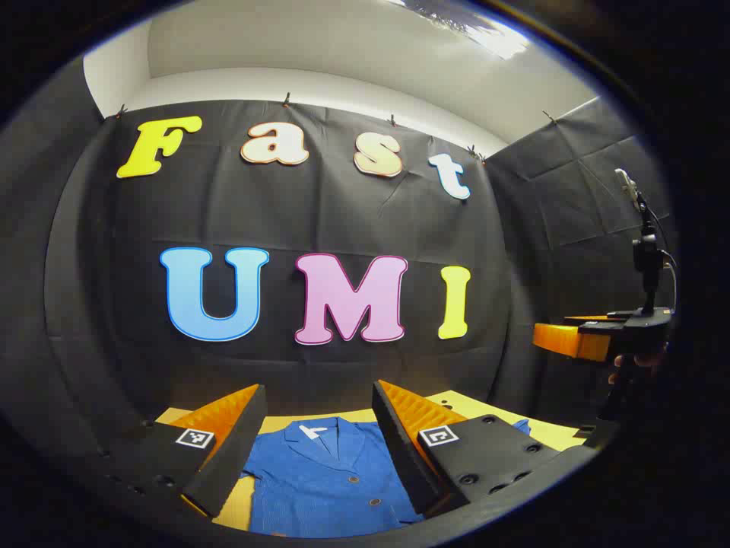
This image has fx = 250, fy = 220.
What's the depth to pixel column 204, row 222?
Maybe 61.9 cm.

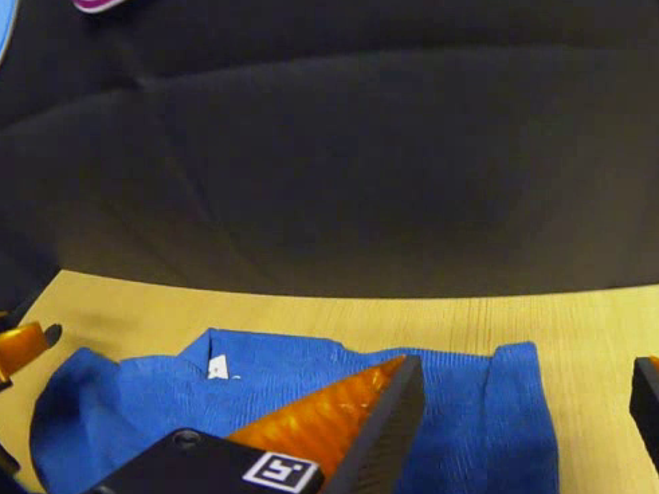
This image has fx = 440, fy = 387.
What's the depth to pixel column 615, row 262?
Maybe 26.7 cm.

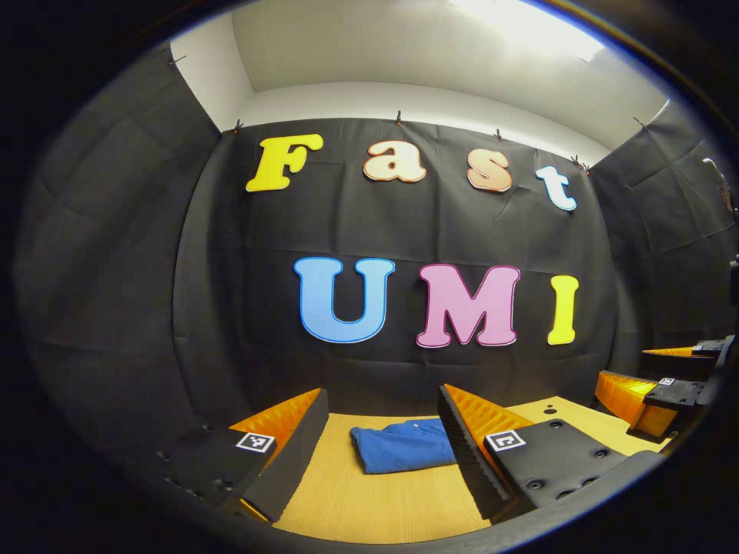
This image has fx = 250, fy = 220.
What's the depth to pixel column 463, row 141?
Maybe 92.2 cm.

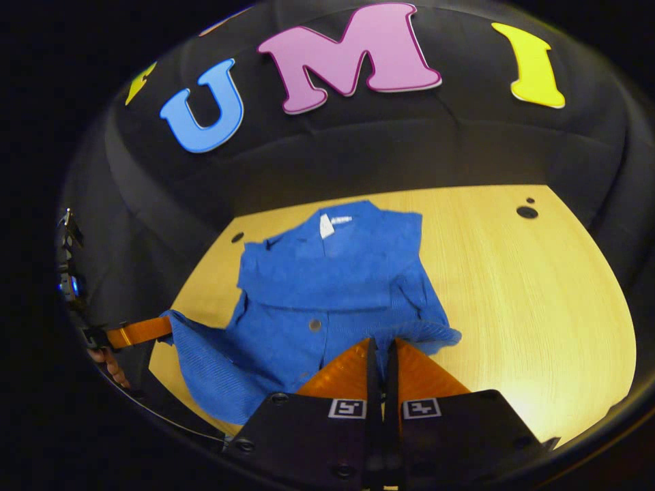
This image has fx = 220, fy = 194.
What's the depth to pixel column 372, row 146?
Maybe 47.9 cm.

